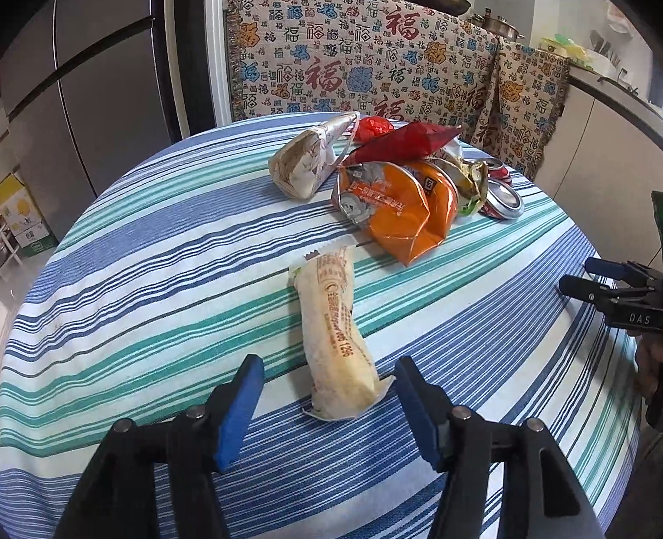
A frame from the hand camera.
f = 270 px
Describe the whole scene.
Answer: A round table with a striped cloth holds a pile of crumpled wrappers and cans, with one more wrapper lying on its own nearer the camera. Black gripper jaws reach in from the bottom, and another gripper is visible at the right. Behind the table are a patterned cloth, a dark grey appliance on the left and a kitchen counter on the right.
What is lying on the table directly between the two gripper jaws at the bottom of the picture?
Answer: It is a cream-coloured, crumpled plastic food wrapper with reddish-brown printing.
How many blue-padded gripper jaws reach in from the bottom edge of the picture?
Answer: Two jaws.
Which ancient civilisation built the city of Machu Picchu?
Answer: The Inca civilisation built Machu Picchu.
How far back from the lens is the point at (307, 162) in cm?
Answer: 18
